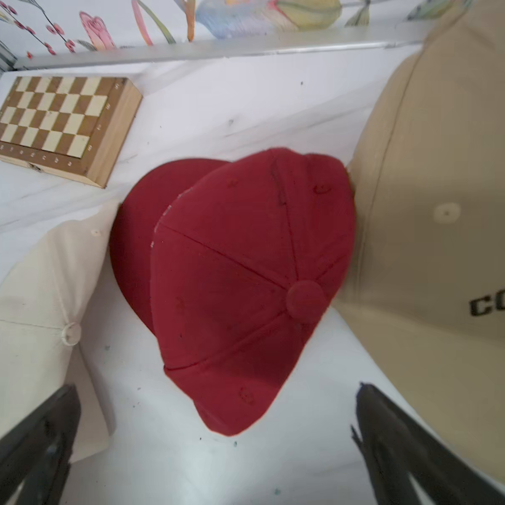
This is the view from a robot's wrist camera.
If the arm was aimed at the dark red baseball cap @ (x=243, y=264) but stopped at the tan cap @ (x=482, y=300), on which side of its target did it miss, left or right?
Right
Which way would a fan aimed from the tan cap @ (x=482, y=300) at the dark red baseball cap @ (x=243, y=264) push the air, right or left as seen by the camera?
Left
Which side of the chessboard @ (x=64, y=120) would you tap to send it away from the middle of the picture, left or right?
Right
